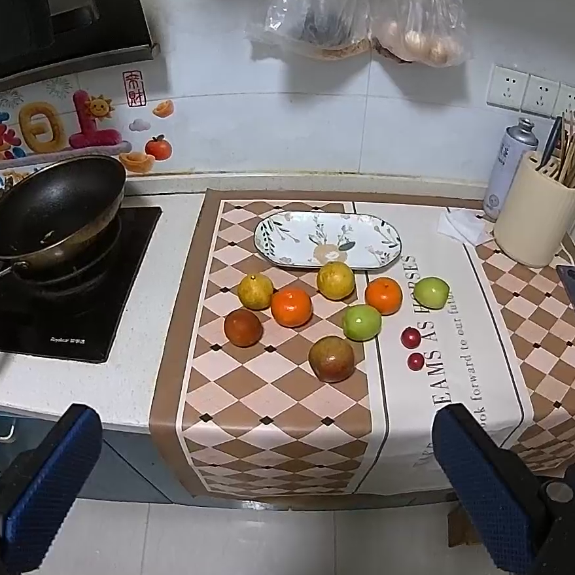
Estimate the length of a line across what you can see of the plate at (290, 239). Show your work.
Actual span ≈ 28.1 cm
Edges: (254, 237), (401, 243)
Span in pixels = √((401 − 254)² + (243 − 237)²) = 147 px
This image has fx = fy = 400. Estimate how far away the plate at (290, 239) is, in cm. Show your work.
Distance from the camera = focal length × actual span ÷ span in pixels = 400 × 28.1 ÷ 147 = 76.5 cm
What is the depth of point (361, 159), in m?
0.833
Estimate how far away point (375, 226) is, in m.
0.771
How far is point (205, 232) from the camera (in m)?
0.801
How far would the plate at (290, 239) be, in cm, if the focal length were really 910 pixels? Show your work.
Distance from the camera = focal length × actual span ÷ span in pixels = 910 × 28.1 ÷ 147 = 174.0 cm
